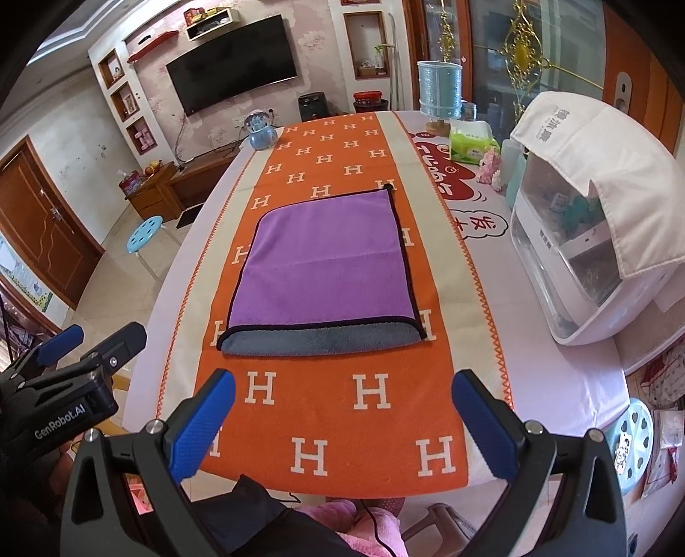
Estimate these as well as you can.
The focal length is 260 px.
In this photo, does the spot at [134, 263] lie less than 500 centimetres from the point the shot was taken from? yes
What distance is the spot at [487, 199] from the camera at? No need to be exact. 49 centimetres
Estimate depth: the spot at [170, 338]. No need to be exact. 40 centimetres
From the camera's point of view, how much farther is the spot at [286, 113] than the spot at [335, 485]? No need to be exact. 165 centimetres
